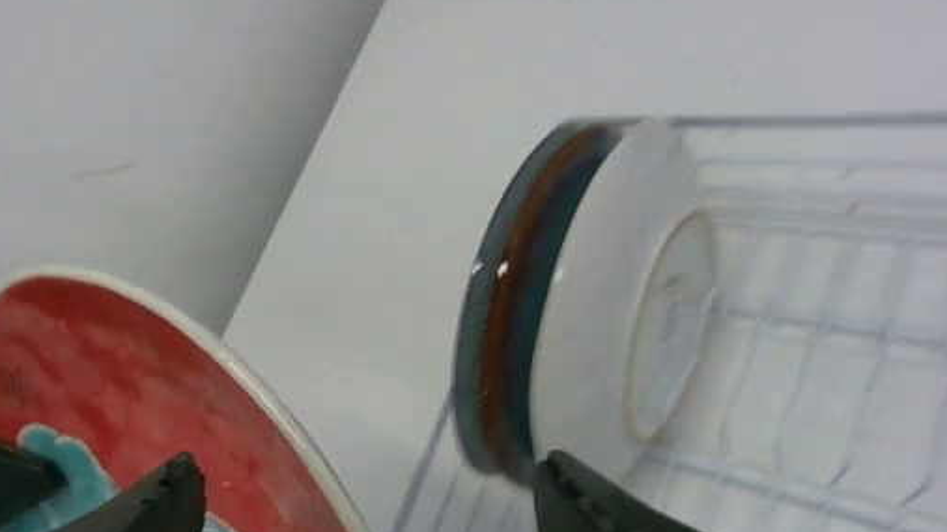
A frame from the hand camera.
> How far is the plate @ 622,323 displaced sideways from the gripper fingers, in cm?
12.0 centimeters to the right
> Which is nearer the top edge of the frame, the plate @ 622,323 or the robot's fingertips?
the plate @ 622,323
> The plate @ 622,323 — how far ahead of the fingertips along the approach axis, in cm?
16.0 centimeters
